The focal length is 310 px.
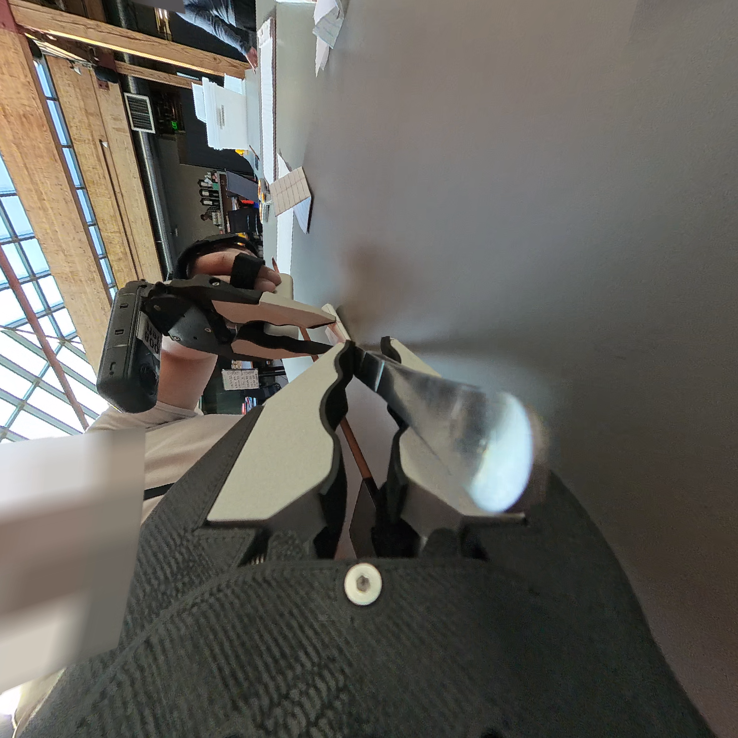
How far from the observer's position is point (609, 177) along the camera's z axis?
82 millimetres

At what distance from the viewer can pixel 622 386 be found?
0.083 meters

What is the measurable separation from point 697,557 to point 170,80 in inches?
292.39

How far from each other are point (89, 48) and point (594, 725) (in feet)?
25.767

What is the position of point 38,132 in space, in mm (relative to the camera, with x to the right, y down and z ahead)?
(-3990, -2850, 3736)

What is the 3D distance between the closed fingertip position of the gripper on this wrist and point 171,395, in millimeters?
475

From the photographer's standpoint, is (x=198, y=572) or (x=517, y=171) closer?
(x=198, y=572)

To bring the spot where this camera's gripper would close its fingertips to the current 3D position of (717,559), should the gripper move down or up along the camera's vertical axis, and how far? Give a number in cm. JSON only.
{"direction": "down", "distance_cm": 5.6}

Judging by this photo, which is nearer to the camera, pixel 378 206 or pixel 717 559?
pixel 717 559

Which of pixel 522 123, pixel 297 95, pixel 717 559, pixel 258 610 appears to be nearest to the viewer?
pixel 258 610

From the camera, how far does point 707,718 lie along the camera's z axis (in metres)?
0.073

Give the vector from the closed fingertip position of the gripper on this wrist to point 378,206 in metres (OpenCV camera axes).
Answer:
(0.008, -0.092, 0.046)

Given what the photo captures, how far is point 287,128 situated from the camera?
40.7 cm

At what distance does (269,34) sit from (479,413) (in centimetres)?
61.5

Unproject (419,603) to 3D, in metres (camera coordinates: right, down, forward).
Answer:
(0.008, 0.036, 0.048)

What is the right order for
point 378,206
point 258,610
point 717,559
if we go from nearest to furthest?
1. point 258,610
2. point 717,559
3. point 378,206

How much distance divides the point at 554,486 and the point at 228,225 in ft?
17.732

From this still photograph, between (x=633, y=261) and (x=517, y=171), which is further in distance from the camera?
(x=517, y=171)

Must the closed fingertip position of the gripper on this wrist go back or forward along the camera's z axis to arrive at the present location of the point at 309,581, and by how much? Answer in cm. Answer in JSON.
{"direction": "back", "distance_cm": 10.3}

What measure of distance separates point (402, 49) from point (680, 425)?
206mm

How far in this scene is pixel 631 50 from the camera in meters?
0.075

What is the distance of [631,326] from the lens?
80mm

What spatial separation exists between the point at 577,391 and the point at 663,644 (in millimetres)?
67

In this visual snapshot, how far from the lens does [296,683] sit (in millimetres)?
40

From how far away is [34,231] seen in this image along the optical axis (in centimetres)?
423.1

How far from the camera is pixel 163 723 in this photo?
0.123 ft

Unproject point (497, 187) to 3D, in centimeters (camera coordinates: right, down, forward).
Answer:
(4.8, -6.7, 11.4)
